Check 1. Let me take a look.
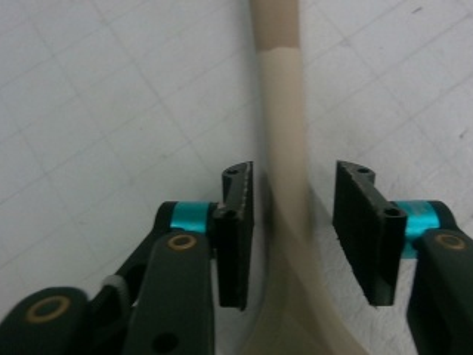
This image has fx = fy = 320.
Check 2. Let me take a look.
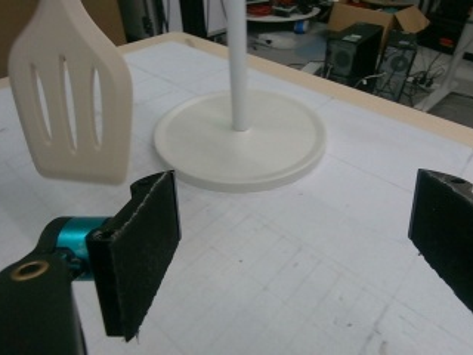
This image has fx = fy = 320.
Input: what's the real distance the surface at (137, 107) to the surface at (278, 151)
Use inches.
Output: 9.1
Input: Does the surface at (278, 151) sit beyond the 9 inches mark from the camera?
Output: yes
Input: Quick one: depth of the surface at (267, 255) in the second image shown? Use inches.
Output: 10.4
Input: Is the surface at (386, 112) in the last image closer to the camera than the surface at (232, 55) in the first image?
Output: no
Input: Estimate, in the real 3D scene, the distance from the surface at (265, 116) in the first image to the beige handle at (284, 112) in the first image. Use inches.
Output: 0.3
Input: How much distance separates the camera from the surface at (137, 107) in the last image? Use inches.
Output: 18.4
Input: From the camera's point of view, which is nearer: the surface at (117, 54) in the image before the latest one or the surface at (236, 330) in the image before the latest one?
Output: surface at (236, 330) in the image before the latest one
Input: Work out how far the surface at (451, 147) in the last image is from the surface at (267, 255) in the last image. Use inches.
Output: 11.0
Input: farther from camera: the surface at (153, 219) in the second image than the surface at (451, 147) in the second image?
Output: no
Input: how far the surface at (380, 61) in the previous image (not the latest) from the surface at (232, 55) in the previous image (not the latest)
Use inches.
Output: 2.2
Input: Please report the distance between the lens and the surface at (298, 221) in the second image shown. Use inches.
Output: 11.5
